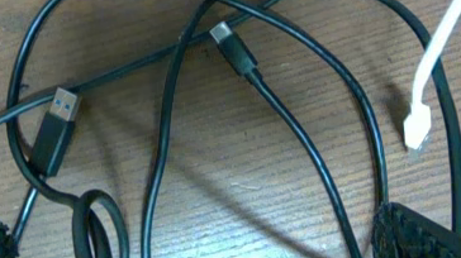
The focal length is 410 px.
(1) What about the black USB plug near (56, 129), within 2.2 inches of the jaw tips?
Solution: No.
(2) Distance, please: fingertips to the white plug near (419, 118). A rough figure will do. Reply in plain English.
Solution: The gap is 6 inches.
